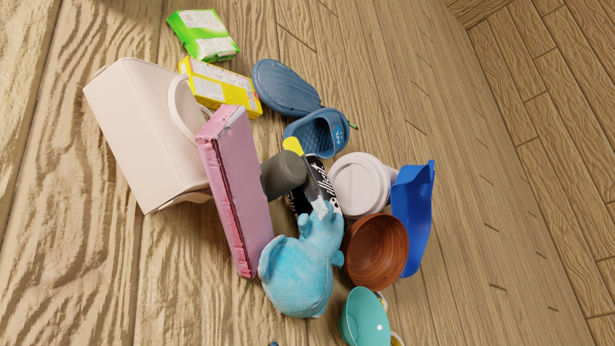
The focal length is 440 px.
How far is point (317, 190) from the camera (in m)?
0.729
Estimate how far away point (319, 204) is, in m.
0.686
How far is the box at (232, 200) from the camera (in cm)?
58.7
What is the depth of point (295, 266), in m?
0.610
